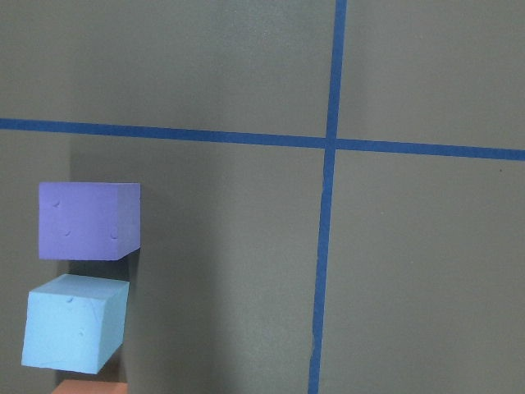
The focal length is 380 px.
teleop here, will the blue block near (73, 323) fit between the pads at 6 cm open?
no
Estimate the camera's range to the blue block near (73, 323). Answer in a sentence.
The depth at the blue block near (73, 323) is 29 cm.
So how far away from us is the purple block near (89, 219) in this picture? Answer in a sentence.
From the viewpoint of this photo, the purple block near (89, 219) is 29 cm away.
